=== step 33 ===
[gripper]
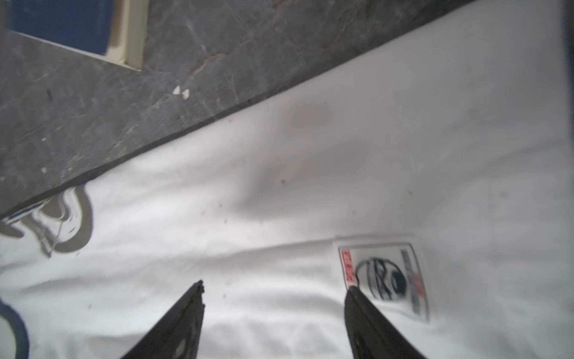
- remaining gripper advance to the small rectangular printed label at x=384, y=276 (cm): 1.3
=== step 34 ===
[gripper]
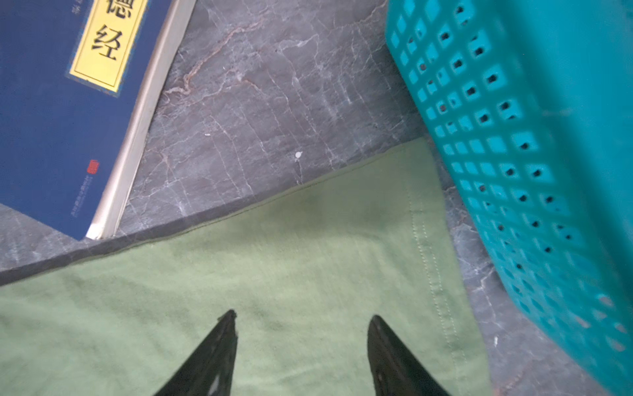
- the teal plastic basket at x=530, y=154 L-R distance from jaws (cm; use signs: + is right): 7.7
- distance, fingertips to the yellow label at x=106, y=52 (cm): 17.1
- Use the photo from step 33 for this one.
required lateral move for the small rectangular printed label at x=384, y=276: right
